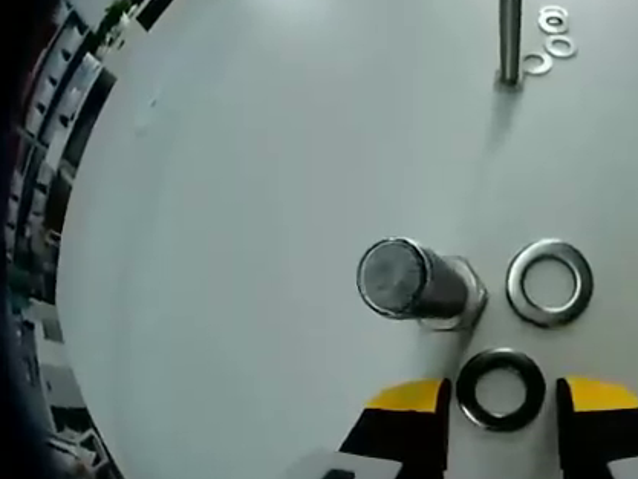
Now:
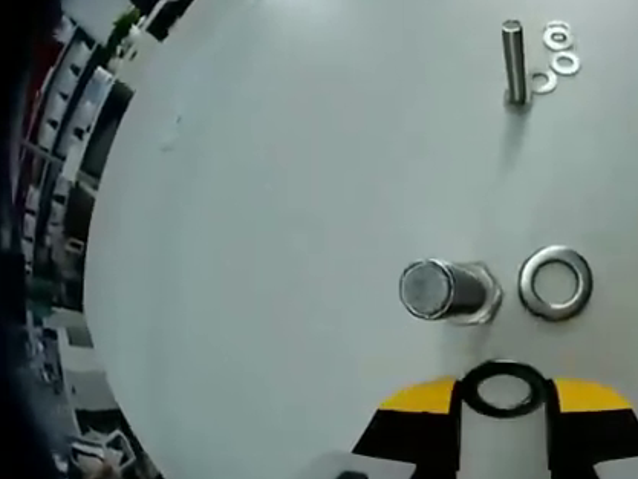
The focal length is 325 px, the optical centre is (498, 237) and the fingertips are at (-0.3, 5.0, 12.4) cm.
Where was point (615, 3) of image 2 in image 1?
out of view
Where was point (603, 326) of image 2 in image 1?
[603, 332]
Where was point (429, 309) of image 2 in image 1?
[396, 303]
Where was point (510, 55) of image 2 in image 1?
[505, 23]
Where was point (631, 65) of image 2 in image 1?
[629, 53]
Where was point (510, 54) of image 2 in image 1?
[505, 21]
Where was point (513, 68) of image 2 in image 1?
[507, 38]
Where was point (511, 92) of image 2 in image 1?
[502, 69]
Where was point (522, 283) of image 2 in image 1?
[510, 283]
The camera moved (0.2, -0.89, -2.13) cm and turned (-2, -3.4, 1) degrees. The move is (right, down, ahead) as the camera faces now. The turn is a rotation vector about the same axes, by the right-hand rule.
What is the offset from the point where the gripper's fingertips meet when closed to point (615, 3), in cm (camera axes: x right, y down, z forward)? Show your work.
In image 1: out of view, so can't triangulate
Depth by eye ~ 19.7 cm
Right of the camera ~ 9.4 cm
Down from the camera ~ -18.6 cm
From the fingertips = (right, down, depth) - fingertips = (9.4, -18.6, 19.7) - (-0.3, 5.0, 12.4) = (9.7, -23.6, 7.3) cm
If I closed now, would that point be between the fingertips? no
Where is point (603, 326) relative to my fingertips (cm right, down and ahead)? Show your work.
In image 1: (603, 332)
Lens distortion: small
Without the rotation = (603, 332) rotated by (2, 3.4, -1) degrees = (625, 320)
Shift in x = 625 - 603 = 22 px
Pixels from centre = 625 - 498 = 127 px
Depth = (focal length * move right - pixels from centre * move ahead) / shift = (325 * 0.2 - 127 * (-2.13)) / 22 = (65 - (-270.51)) / 22 = 335.51 / 22 = 15.3 cm
Right of the camera ~ 5.3 cm
Down from the camera ~ 4.5 cm
From the fingertips = (right, down, depth) - fingertips = (5.3, 4.5, 15.3) - (-0.3, 5.0, 12.4) = (5.6, -0.5, 2.9) cm
If I closed now, would that point be between the fingertips? no
